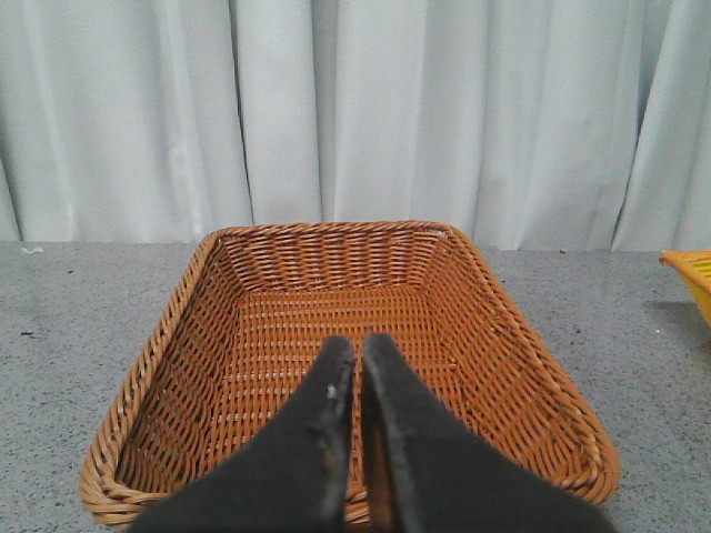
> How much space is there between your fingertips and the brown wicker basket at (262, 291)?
40.9 centimetres
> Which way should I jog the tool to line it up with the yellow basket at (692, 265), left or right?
right
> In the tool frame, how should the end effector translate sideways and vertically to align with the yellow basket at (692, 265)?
right by 28.2 centimetres / down by 10.5 centimetres
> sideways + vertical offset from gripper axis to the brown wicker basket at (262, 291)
left by 8.3 centimetres / down by 15.1 centimetres
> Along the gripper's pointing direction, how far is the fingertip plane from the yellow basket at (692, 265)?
32.0 centimetres
